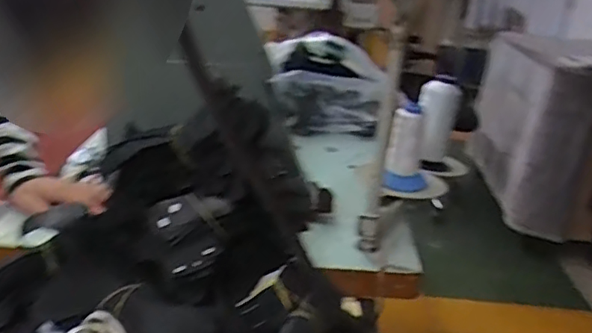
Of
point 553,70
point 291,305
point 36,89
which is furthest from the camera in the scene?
point 553,70

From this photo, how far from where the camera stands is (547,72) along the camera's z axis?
2.526 meters

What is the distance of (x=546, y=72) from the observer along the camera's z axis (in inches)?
100.08

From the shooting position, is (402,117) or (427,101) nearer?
(402,117)

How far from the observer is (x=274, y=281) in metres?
0.556

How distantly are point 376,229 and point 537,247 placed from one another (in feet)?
6.065

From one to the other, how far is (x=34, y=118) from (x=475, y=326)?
1.365m

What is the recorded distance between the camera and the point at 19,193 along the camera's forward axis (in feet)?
2.472

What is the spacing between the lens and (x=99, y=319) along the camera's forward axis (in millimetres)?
528

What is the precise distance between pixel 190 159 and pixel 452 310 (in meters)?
1.378

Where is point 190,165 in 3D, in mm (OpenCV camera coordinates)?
(-116, -1, 633)

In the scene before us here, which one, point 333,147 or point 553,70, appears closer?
point 333,147

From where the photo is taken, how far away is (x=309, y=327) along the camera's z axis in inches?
21.48

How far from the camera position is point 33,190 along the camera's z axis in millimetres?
755

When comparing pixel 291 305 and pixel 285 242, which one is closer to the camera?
pixel 291 305

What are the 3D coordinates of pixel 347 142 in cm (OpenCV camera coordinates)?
(9.7, -4.4, 108.2)

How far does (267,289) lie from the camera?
21.73 inches

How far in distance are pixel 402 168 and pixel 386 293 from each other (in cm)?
18.7

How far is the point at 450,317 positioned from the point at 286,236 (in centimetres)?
129.1

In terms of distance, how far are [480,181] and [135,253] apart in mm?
2417

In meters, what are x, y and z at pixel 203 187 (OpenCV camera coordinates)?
(-0.099, 0.022, 0.620)

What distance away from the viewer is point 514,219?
2.505 m

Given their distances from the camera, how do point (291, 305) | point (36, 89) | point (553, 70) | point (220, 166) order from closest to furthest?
1. point (291, 305)
2. point (220, 166)
3. point (36, 89)
4. point (553, 70)
